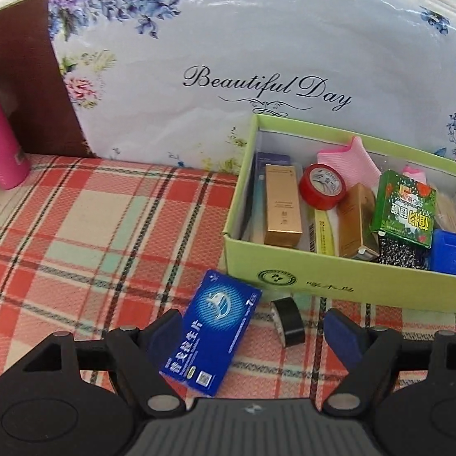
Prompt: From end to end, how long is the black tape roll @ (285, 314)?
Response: ~0.044 meters

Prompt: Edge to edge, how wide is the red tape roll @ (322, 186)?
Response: ~0.045 meters

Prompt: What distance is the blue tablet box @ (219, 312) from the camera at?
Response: ~0.268 meters

